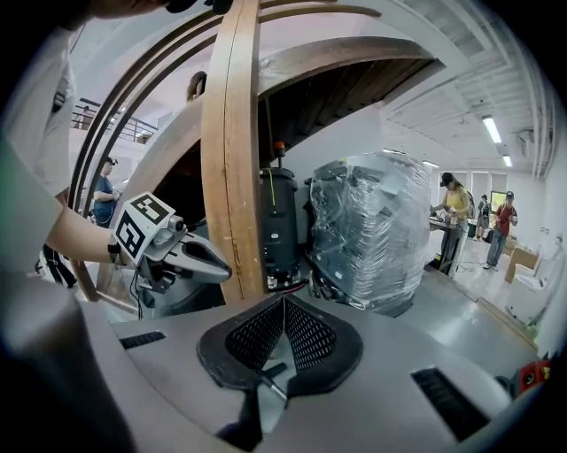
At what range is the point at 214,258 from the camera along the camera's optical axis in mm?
215

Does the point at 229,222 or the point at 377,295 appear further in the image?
the point at 377,295

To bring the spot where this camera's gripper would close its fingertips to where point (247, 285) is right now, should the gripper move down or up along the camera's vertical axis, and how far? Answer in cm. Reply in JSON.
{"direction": "down", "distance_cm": 14.4}

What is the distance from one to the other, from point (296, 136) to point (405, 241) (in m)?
1.619

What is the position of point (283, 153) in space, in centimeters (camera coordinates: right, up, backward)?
(-0.3, 59.0, -97.7)

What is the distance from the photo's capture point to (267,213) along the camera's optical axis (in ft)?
3.165

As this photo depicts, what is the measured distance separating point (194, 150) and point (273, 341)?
0.695 m

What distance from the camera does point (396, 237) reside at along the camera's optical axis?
0.530 meters

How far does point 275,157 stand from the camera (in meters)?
1.072

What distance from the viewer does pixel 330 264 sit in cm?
80.4

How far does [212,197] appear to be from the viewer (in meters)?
0.356

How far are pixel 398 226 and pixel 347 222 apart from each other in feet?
0.810

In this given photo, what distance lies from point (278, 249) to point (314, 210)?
0.424 metres

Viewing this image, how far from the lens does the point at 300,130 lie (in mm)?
1364

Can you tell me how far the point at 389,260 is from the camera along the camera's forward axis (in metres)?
0.555

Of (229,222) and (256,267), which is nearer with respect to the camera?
(229,222)

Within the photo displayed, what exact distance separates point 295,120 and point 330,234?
1.047m

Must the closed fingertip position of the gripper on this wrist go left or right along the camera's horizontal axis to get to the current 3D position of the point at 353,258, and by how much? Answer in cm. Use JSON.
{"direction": "right", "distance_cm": 35.5}

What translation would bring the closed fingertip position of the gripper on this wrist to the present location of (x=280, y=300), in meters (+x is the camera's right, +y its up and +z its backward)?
(0.004, -0.006, 0.006)

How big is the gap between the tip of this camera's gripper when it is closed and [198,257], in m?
0.193

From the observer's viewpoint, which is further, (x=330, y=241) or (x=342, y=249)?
(x=330, y=241)

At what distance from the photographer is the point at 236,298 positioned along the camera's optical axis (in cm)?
44.0

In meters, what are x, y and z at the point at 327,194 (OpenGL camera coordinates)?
(0.244, 0.193, -0.729)

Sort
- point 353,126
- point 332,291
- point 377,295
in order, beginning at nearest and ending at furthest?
1. point 377,295
2. point 332,291
3. point 353,126

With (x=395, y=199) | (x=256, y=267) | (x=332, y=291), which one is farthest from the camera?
(x=332, y=291)

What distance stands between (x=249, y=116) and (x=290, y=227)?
2.675 ft

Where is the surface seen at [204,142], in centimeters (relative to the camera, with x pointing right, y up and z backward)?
(-23.2, 24.7, -31.5)
